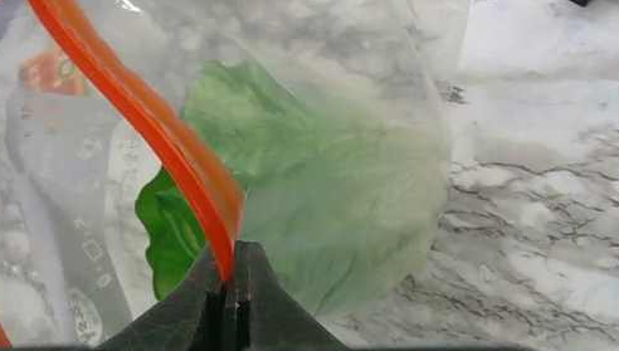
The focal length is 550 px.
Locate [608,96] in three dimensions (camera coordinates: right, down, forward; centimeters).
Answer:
(18.1, -4.8, 34.8)

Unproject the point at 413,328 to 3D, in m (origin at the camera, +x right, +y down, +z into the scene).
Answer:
(0.064, 0.096, 0.348)

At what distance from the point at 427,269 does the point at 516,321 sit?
59 millimetres

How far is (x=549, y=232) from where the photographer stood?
13.23 inches

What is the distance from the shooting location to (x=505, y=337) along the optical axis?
32.7 cm

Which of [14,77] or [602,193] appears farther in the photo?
[14,77]

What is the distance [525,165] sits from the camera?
35.4 centimetres

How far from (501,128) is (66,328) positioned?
38.3cm

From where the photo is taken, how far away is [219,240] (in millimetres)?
125

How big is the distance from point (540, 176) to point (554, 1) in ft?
0.403

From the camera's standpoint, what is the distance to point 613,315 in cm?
31.1

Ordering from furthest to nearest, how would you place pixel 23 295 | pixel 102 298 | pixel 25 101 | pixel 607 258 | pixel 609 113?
pixel 25 101, pixel 23 295, pixel 102 298, pixel 609 113, pixel 607 258

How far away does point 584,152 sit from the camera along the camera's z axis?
34.3 cm

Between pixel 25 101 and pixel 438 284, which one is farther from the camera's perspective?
pixel 25 101

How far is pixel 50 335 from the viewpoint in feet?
1.502

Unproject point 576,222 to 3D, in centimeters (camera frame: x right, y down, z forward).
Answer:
(15.6, 2.7, 33.3)

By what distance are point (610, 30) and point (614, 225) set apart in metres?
0.125

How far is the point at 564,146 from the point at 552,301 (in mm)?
95

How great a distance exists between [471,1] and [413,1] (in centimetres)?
4.2

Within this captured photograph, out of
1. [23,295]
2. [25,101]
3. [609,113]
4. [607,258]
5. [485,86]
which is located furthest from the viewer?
[25,101]

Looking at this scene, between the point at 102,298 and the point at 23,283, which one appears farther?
the point at 23,283

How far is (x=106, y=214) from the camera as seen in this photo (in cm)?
47.1

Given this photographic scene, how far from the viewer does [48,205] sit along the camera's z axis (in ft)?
1.654
